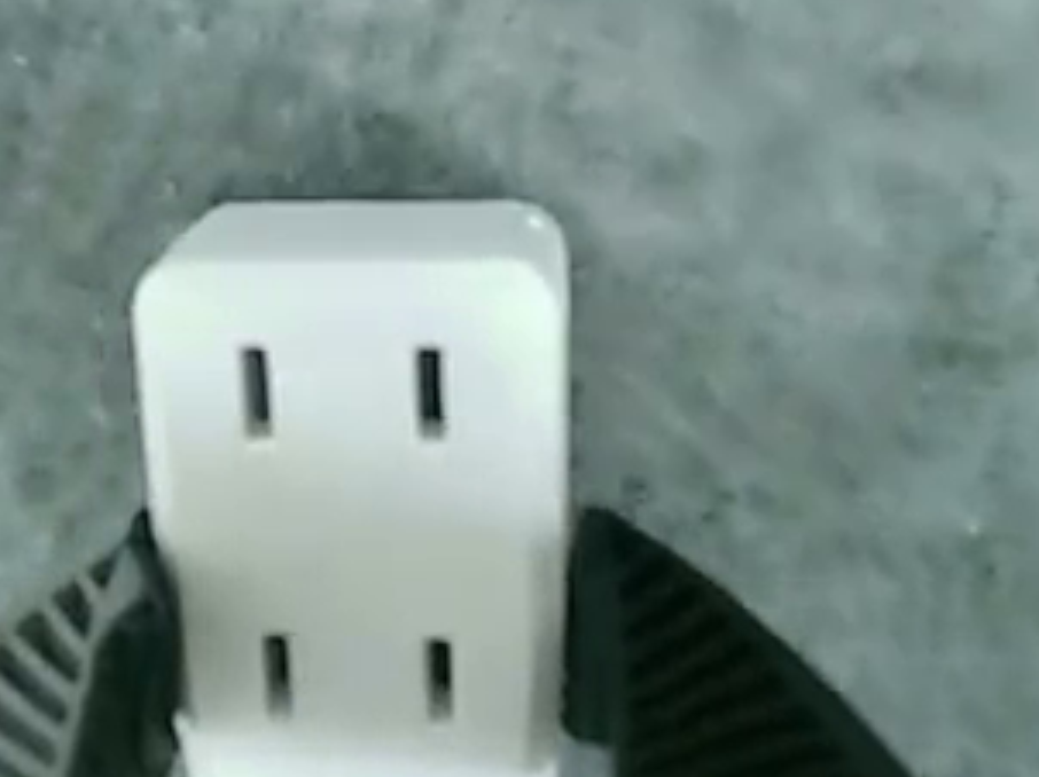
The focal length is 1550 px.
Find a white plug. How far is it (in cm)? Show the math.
Position in the image: (352, 366)
Opposite edges: (166, 559), (565, 553)
Apparent span = √((565 - 166)² + (559 - 553)²) = 399 px
True span ≈ 2.8 cm
Distance = focal length × true span / apparent span = 1550 × 2.8 / 399 = 10.9 cm
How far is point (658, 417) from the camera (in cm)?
12.6
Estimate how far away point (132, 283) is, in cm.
12.8
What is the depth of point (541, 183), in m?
0.121
